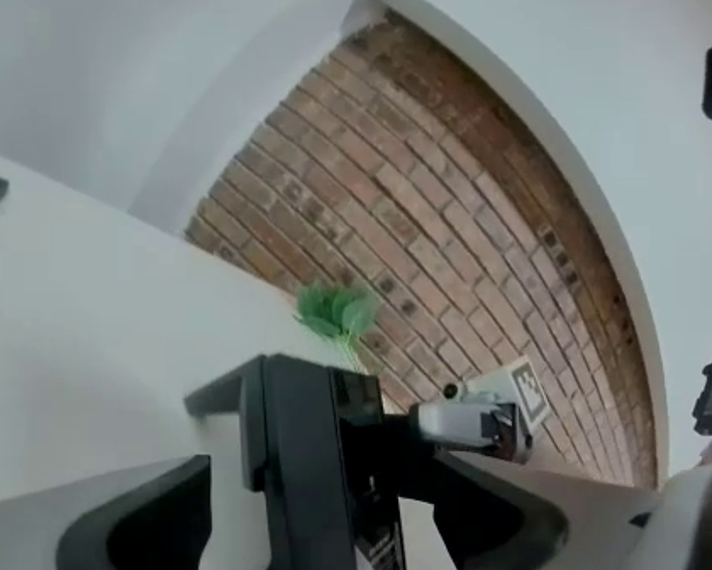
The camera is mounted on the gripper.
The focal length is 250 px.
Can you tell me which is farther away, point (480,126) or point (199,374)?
Point (480,126)
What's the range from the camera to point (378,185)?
Approximately 24.1 inches
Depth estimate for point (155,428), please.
Approximately 4.7 inches
